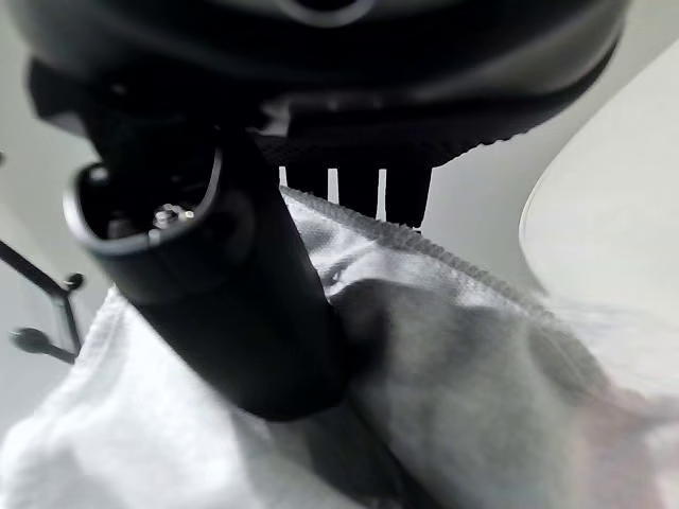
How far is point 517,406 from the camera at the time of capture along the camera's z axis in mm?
82

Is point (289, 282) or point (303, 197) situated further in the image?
point (303, 197)

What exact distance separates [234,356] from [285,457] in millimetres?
30

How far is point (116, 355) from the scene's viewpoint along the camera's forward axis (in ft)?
0.383

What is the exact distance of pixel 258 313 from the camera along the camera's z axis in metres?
0.067

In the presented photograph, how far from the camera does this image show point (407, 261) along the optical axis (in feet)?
0.320

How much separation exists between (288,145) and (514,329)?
0.245ft

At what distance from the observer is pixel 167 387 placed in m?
0.101

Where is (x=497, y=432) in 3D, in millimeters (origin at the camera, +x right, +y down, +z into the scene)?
(39, 41, 79)

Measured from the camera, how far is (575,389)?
0.288ft

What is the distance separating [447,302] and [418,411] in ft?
0.097

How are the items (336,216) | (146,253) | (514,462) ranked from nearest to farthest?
(146,253)
(514,462)
(336,216)

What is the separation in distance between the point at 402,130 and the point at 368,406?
6.8cm

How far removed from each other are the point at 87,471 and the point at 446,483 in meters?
0.100

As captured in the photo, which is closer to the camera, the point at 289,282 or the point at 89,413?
the point at 289,282

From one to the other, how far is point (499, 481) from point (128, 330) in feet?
0.420

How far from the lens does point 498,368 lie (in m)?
0.085

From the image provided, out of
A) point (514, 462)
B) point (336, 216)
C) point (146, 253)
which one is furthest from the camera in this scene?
point (336, 216)

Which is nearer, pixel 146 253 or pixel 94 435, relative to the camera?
pixel 146 253

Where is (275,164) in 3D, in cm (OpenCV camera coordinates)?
(-1.7, -2.7, 8.6)

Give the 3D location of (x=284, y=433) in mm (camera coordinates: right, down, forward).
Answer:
(-14, 44, 84)

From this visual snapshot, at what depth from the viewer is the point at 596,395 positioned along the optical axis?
0.087 metres

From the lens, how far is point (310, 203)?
0.116 metres
